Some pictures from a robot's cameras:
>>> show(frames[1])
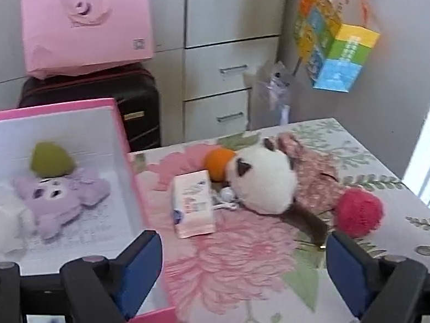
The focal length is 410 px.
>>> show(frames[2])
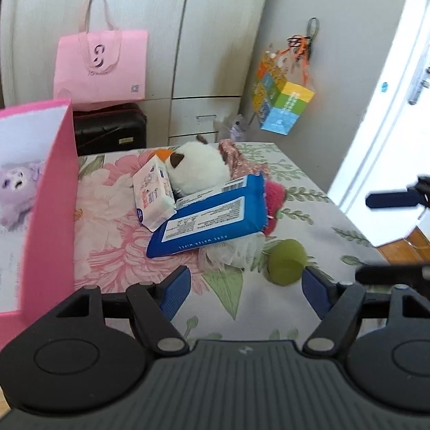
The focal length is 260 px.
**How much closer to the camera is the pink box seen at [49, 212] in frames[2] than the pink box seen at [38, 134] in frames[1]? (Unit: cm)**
28.3 centimetres

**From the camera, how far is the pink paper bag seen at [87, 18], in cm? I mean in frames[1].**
88.8 centimetres

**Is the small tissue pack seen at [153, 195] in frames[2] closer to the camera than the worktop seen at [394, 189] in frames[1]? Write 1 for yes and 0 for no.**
1

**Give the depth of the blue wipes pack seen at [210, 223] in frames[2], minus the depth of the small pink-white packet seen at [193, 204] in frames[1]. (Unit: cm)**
-22.4 centimetres

